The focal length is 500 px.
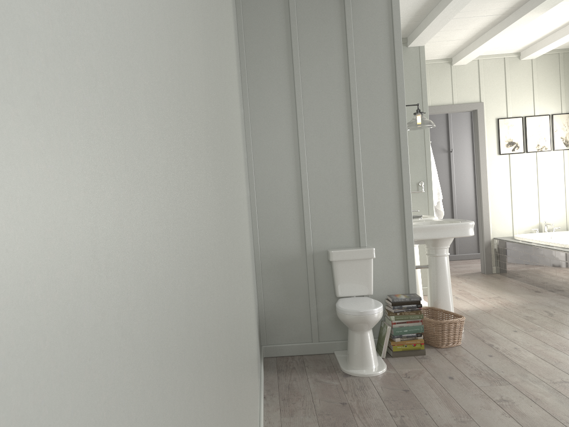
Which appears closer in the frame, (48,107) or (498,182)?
(48,107)

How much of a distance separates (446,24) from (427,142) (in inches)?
46.6

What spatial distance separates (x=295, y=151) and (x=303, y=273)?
2.96 feet

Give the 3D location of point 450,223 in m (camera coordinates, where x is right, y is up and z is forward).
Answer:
(1.27, -0.08, 3.93)

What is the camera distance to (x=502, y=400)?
2.82 meters

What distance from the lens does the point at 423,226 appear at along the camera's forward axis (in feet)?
12.9

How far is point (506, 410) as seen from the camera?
269 centimetres

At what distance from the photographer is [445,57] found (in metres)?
6.45

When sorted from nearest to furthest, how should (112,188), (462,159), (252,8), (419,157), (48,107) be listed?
(48,107) → (112,188) → (252,8) → (419,157) → (462,159)

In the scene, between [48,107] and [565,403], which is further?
[565,403]

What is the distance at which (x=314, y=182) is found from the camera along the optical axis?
372 cm

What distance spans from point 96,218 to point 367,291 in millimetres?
3460

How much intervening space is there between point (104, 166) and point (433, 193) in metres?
5.53

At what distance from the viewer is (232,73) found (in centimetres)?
239

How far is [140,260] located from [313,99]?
3414mm

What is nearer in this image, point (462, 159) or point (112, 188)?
point (112, 188)

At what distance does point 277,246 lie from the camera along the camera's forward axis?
3.72 metres

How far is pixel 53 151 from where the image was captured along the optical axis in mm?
254

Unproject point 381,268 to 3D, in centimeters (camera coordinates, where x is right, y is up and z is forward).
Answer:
(72, -41, 376)

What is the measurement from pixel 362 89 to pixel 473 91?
11.3 ft

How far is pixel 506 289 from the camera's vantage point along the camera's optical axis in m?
5.64

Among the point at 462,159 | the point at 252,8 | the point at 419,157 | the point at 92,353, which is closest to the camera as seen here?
the point at 92,353

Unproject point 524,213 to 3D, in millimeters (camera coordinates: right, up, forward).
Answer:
(3060, -6, 6633)
